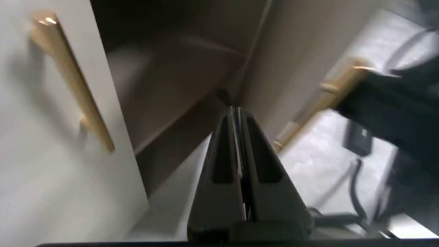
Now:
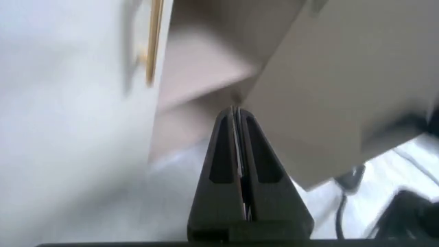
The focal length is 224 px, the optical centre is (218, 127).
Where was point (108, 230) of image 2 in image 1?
out of view
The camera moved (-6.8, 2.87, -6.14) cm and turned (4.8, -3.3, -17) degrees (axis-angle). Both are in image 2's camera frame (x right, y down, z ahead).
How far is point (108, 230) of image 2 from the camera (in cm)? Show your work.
In image 1: out of view, so can't triangulate
Estimated depth ≈ 74.3 cm
